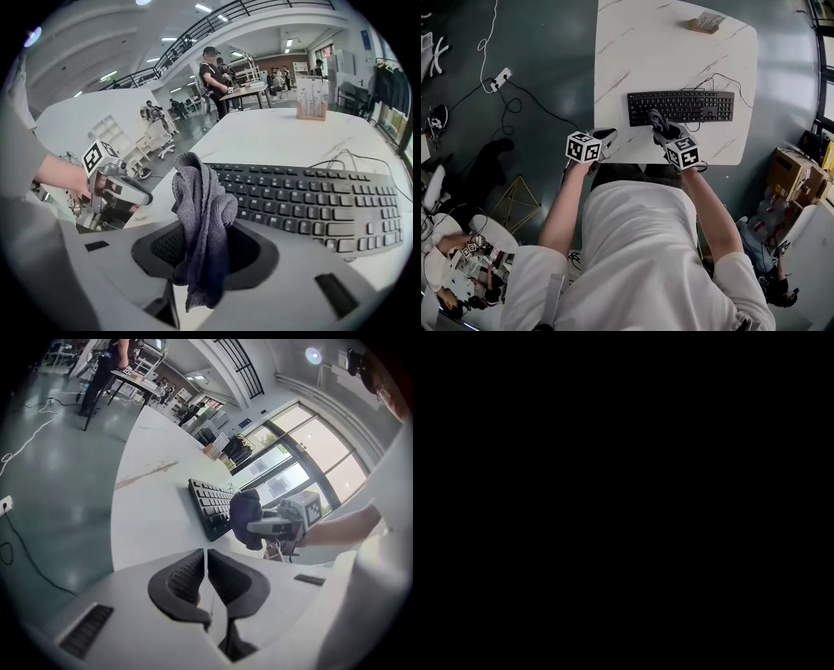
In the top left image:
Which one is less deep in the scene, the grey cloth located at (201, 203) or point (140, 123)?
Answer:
grey cloth located at (201, 203)
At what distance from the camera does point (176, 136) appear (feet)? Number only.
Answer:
10.5
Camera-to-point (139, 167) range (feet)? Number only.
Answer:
8.0
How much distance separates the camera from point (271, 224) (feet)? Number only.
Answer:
0.3
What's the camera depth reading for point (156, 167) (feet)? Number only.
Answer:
7.1
